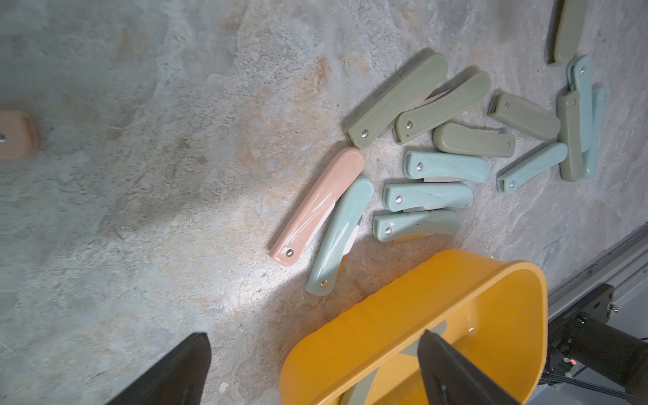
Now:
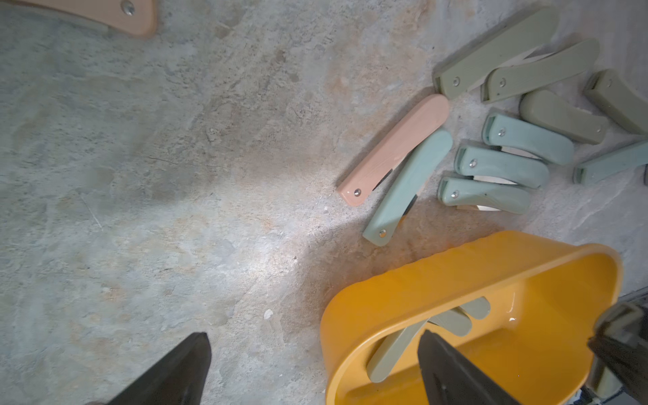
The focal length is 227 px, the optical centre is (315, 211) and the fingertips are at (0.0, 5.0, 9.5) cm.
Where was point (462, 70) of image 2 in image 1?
[368, 121]
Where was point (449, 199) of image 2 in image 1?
[383, 237]
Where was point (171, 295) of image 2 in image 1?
[110, 398]
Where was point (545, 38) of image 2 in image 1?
[440, 78]
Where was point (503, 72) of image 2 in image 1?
[408, 115]
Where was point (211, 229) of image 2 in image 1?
[142, 322]
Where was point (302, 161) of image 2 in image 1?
[228, 234]
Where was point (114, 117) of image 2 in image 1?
[7, 240]
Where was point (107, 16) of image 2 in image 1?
out of view
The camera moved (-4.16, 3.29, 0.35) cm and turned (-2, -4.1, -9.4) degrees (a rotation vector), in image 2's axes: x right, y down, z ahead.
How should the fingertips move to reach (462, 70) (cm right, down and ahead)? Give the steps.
Match in image 1: (368, 121)
Lens distortion: small
With the camera's turn undone = (368, 121) rotated by (2, 4.1, 9.4) degrees = (402, 121)
Shift in x = 402 - 462 = -60 px
Pixels from centre = 402 - 315 = 87 px
Depth = (focal length · move right - pixels from centre · move ahead) / shift = (227 · (-4.16) - 87 · 0.35) / (-60) = (-944.32 - 30.45) / (-60) = -974.77 / (-60) = 16.2 cm
Right of the camera ≈ 10.5 cm
Down from the camera ≈ -9.5 cm
From the fingertips = (right, down, depth) - fingertips = (10.5, -9.5, 16.2) - (0.0, 5.0, 9.5) = (10.5, -14.5, 6.7) cm
Between the fingers? no
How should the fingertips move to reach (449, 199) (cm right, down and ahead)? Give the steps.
Match in image 1: (383, 237)
Lens distortion: small
With the camera's turn undone = (383, 237) rotated by (2, 4.1, 9.4) degrees = (396, 242)
Shift in x = 396 - 449 = -53 px
Pixels from centre = 396 - 315 = 81 px
Depth = (focal length · move right - pixels from centre · move ahead) / shift = (227 · (-4.16) - 81 · 0.35) / (-53) = (-944.32 - 28.35) / (-53) = -972.67 / (-53) = 18.4 cm
Right of the camera = (x - centre x) · depth / focal length = (449 - 315) · 18.4 / 227 = 10.9 cm
Down from the camera = (y - centre y) · depth / focal length = (199 - 211) · 18.4 / 227 = -1.0 cm
From the fingertips = (right, down, depth) - fingertips = (10.9, -1.0, 18.4) - (0.0, 5.0, 9.5) = (10.9, -6.0, 8.9) cm
Between the fingers? no
